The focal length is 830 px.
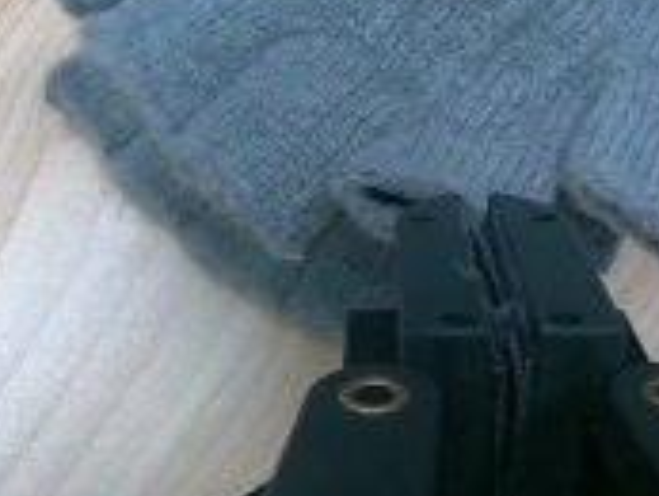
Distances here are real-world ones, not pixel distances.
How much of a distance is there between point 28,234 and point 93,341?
27 millimetres

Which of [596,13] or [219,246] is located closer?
[596,13]

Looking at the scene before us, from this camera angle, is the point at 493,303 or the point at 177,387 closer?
the point at 493,303

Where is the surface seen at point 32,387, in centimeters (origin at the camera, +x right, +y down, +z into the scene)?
(-5.6, 2.7, 16.3)

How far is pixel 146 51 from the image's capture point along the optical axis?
0.140 m

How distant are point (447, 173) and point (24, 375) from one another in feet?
0.305

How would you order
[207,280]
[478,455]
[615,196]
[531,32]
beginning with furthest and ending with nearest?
[207,280], [531,32], [615,196], [478,455]

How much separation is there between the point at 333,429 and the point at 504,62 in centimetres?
8.8

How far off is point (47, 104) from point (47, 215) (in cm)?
2.6

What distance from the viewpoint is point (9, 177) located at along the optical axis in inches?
7.07

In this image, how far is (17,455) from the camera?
15.9cm

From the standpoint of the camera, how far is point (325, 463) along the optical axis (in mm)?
68

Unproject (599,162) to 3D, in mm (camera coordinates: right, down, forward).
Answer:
(42, -13, 123)

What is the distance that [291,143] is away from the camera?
0.428 ft

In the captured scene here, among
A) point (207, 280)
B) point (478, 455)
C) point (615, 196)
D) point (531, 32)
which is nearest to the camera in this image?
point (478, 455)

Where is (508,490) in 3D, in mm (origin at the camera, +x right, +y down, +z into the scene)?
(19, 26, 87)

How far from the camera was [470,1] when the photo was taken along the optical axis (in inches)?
5.69

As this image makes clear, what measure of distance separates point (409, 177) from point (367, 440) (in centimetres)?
6.1

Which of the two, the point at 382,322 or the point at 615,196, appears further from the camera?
the point at 615,196

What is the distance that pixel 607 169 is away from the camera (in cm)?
12.3

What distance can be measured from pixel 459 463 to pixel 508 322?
1.7cm

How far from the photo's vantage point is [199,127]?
132 mm

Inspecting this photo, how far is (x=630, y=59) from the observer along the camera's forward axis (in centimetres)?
13.8
